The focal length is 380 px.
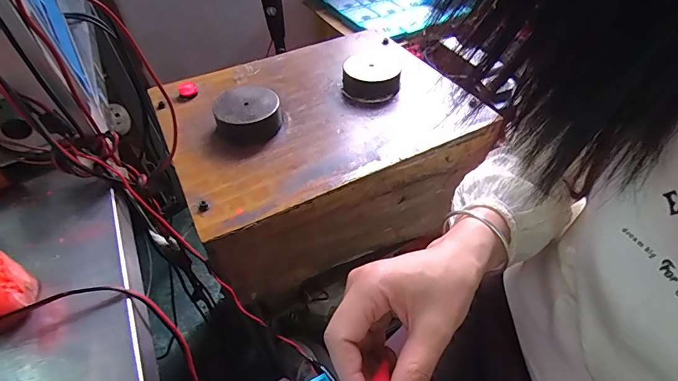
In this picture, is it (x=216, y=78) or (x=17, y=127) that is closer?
(x=17, y=127)

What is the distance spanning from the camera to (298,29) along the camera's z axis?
137.3 cm

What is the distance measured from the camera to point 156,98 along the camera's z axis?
0.607 meters

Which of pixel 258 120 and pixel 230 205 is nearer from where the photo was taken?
pixel 230 205

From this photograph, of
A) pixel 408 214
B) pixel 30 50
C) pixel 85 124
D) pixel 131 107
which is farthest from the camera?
pixel 131 107

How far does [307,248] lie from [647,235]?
0.391 meters

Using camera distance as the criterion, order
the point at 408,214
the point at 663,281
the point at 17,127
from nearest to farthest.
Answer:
the point at 663,281, the point at 17,127, the point at 408,214

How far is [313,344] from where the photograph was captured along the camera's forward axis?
2.575 feet

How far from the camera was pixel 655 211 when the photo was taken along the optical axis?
22.2 cm

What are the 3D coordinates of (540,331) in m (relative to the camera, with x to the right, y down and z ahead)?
(0.186, 0.130, 0.354)

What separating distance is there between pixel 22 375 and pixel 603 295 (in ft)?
1.228

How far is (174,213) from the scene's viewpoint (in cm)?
122.2

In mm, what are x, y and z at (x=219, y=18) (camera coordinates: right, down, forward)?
(-351, -506, 1129)

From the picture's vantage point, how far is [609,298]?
0.838ft

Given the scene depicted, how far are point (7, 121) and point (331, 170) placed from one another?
32.2 centimetres

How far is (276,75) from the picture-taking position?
26.25 inches

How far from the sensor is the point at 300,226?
494 millimetres

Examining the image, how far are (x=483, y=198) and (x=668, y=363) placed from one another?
0.162m

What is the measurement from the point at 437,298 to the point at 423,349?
3.2 centimetres

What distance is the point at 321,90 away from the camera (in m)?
0.632

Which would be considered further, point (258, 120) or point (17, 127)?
point (258, 120)

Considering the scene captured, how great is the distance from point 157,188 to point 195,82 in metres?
0.619

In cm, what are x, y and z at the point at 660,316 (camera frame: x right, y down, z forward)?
(18.6, 7.3, 22.2)
